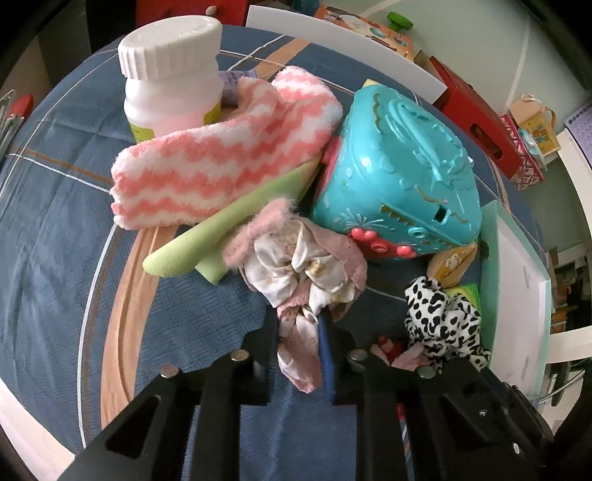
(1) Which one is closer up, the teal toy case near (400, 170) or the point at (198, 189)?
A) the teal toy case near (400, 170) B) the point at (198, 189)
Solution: A
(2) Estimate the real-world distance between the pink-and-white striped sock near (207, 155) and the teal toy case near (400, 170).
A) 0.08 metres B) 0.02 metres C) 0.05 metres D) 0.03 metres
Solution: A
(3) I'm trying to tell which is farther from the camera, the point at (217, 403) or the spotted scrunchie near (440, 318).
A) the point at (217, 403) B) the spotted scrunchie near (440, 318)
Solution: B
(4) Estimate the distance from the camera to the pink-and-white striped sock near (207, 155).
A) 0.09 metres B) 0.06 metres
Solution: A
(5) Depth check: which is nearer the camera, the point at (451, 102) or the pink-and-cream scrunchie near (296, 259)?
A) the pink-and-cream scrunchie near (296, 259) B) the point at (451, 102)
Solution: A
